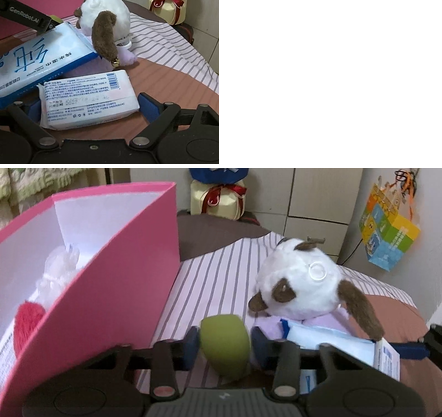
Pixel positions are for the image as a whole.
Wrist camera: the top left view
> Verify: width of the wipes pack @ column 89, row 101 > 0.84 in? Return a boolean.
True
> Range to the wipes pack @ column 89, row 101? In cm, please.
12.7 cm
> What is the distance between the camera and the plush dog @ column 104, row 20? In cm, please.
16.1 cm
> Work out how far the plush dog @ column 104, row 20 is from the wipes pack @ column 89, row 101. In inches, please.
3.3 in
